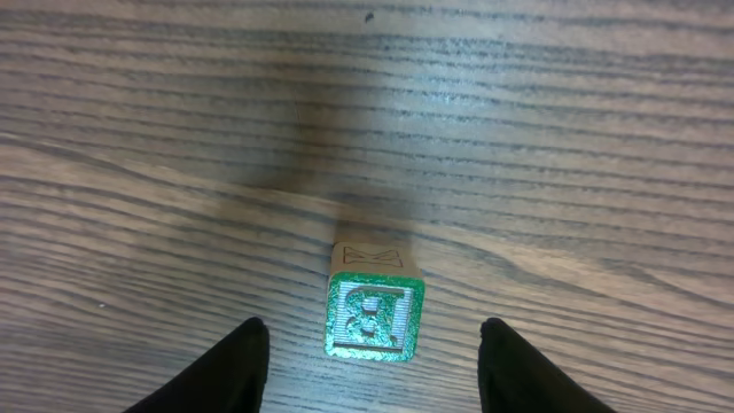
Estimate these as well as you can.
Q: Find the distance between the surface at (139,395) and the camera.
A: 6.0 inches.
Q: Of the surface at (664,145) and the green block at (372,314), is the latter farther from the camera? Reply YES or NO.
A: NO.
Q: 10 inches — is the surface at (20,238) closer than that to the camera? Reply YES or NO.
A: YES.
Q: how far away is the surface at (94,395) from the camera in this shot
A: 5.9 inches.
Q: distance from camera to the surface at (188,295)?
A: 5.7 inches.
